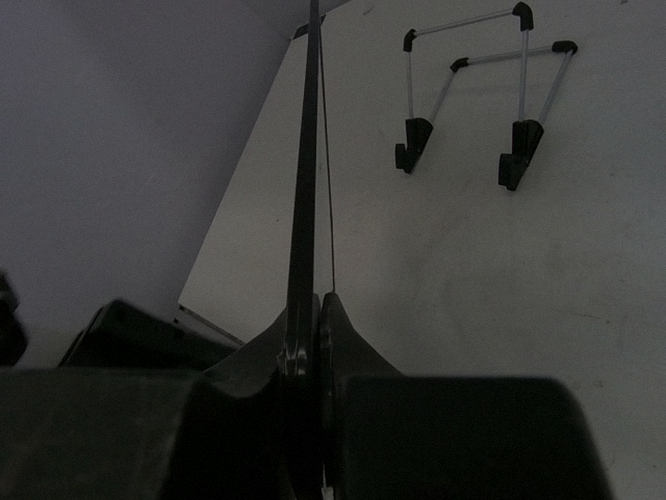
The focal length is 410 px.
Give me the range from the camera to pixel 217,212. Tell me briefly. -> Along the camera's viewing axis, pixel 217,212 is 895 millimeters out.
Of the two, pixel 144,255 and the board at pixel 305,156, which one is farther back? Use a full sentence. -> Of pixel 144,255 and the board at pixel 305,156, the one sitting further away is pixel 144,255.
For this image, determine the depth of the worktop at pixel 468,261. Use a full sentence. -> The worktop at pixel 468,261 has a depth from the camera of 420 millimeters.
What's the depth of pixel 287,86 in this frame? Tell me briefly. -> Pixel 287,86 has a depth from the camera of 889 millimeters.
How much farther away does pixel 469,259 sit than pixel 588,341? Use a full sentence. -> Seen from the camera, pixel 469,259 lies further off than pixel 588,341 by about 101 millimeters.
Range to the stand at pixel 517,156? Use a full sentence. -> Seen from the camera, the stand at pixel 517,156 lies at a depth of 395 millimeters.
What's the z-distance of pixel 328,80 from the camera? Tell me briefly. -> The camera depth at pixel 328,80 is 771 millimeters.
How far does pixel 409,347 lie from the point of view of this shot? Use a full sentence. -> In this image, the depth of pixel 409,347 is roughly 431 millimeters.
